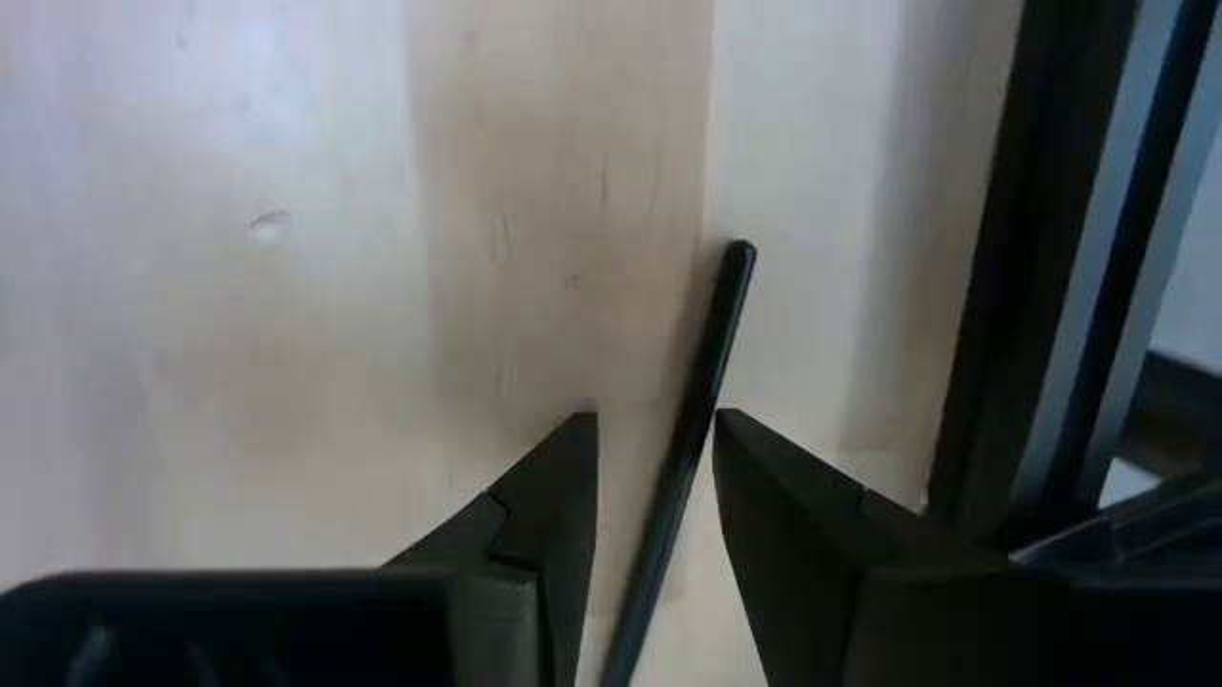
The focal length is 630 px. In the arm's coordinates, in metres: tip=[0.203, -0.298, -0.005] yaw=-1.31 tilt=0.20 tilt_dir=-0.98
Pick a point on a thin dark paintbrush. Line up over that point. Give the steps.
Thin dark paintbrush: at (705, 373)
Where the gripper would land: (667, 447)
Error right in the image ≈ 0.005 m
Error up in the image ≈ 0.014 m
Image right, in the arm's axes = (cos(yaw), sin(yaw)) = (cos(-1.31), sin(-1.31)) = (0.258, -0.966)
Image up, in the arm's axes = (-sin(yaw), cos(yaw)) = (0.966, 0.258)
Move = error right · image right + error up · image up = 0.005 · (0.258, -0.966) + 0.014 · (0.966, 0.258) = (0.015, -0.001) m
Goal = tip + move = (0.203, -0.298) + (0.015, -0.001) = (0.218, -0.299) m
Distance to move = √(0.015² + (-0.001)²) = 0.015 m
Lined up to begin with (within 0.02 m)? 0.015 < 0.02, so yes
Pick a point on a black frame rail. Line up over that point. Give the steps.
Black frame rail: at (1041, 287)
Where the gripper would land: (667, 447)
Error right in the image ≈ 0.058 m
Error up in the image ≈ 0.029 m
Image right, in the arm's axes = (cos(yaw), sin(yaw)) = (cos(-1.31), sin(-1.31)) = (0.258, -0.966)
Image up, in the arm's axes = (-sin(yaw), cos(yaw)) = (0.966, 0.258)
Move = error right · image right + error up · image up = 0.058 · (0.258, -0.966) + 0.029 · (0.966, 0.258) = (0.043, -0.049) m
Goal = tip + move = (0.203, -0.298) + (0.043, -0.049) = (0.246, -0.347) m
Distance to move = √(0.043² + (-0.049)²) = 0.065 m
Lined up to begin with (within 0.02 m)? 0.065 ≥ 0.02, so no
